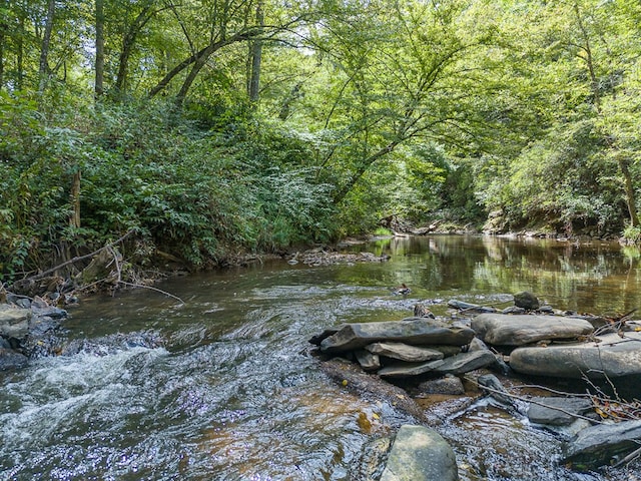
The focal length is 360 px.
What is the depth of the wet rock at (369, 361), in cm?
338.3
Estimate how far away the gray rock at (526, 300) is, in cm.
512.5
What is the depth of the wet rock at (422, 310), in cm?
471.1
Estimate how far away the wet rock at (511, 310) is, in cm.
506.2
